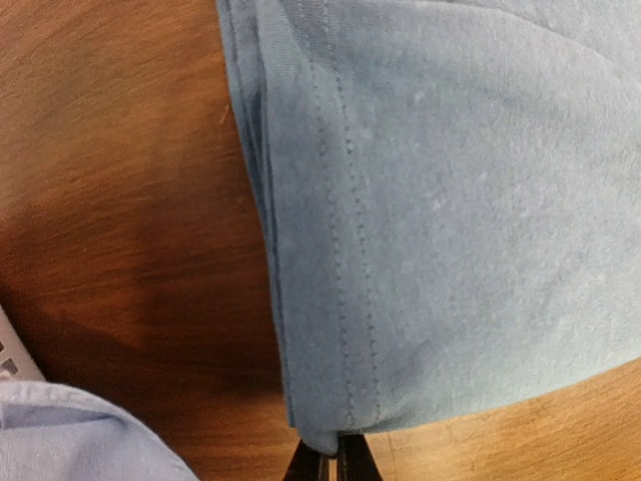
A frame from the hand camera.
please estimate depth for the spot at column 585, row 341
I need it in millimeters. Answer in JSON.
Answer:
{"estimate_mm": 92}
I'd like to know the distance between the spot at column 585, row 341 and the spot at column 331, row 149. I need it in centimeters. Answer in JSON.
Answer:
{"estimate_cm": 10.7}
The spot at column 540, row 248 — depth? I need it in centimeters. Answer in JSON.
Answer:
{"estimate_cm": 8.5}
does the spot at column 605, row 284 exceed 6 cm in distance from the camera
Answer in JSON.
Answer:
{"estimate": true}
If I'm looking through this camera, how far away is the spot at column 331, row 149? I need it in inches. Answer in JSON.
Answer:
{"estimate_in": 3.2}
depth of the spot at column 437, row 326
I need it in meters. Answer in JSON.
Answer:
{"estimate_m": 0.089}
